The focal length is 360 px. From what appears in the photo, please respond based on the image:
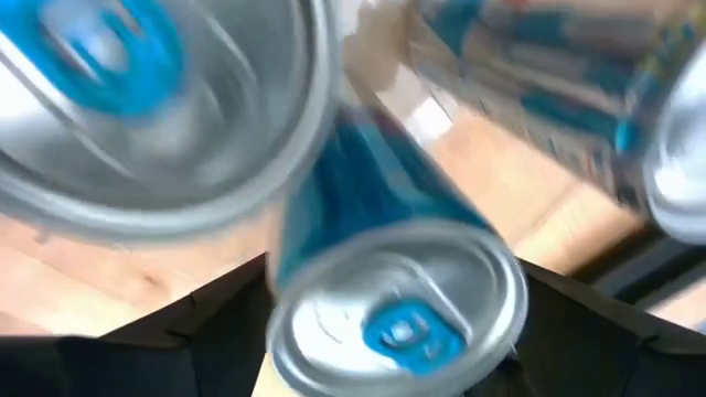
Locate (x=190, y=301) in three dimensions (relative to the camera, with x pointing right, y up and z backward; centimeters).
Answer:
(-3.3, -2.0, -7.1)

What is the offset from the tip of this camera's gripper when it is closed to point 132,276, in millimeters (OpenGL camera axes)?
(-144, -27, -103)

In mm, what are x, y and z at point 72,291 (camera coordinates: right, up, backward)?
(-169, -54, -210)

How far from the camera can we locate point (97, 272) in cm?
20.7

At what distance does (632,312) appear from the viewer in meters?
0.067

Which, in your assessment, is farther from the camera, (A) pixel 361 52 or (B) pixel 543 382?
(A) pixel 361 52

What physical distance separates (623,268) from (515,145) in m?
0.143

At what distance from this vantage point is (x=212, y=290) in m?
0.076

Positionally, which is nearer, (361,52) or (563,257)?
(361,52)

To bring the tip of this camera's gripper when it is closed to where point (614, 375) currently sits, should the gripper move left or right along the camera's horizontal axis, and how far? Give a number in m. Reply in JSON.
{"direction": "right", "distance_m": 0.035}

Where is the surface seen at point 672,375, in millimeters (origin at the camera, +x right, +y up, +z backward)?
(46, -25, -52)

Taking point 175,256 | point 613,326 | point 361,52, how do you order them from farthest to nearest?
point 175,256 > point 361,52 > point 613,326

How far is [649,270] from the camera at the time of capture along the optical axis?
26.9cm

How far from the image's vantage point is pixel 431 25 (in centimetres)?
15.0

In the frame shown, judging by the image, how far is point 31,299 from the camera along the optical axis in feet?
0.681

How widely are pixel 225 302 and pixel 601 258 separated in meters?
0.302

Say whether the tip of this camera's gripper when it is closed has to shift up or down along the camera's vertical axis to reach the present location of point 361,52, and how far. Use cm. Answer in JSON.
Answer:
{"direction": "up", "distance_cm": 9.1}

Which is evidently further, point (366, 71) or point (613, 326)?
point (366, 71)

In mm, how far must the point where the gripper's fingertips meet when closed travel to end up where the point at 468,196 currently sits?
138

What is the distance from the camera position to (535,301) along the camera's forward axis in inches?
3.28

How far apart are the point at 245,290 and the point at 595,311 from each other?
0.070 m

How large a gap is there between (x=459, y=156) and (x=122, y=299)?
8.84 inches

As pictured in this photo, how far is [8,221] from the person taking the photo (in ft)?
0.602

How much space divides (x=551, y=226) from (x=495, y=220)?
47mm

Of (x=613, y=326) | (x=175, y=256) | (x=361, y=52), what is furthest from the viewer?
(x=175, y=256)

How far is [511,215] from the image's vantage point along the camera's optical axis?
24.5 cm
